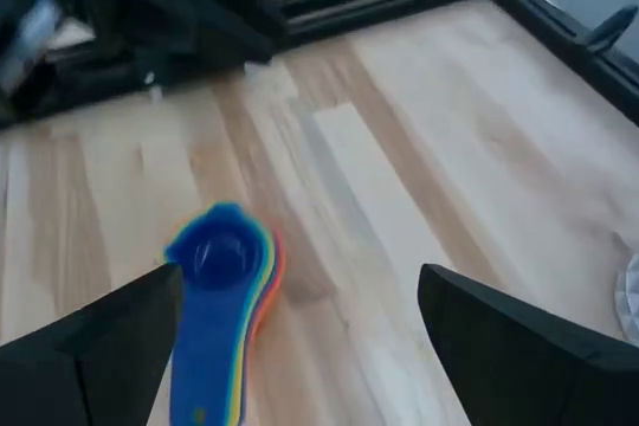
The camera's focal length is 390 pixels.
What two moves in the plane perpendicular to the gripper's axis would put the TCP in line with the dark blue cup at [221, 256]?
left 4.1 centimetres and down 5.3 centimetres

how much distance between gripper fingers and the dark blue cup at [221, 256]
14.0 centimetres

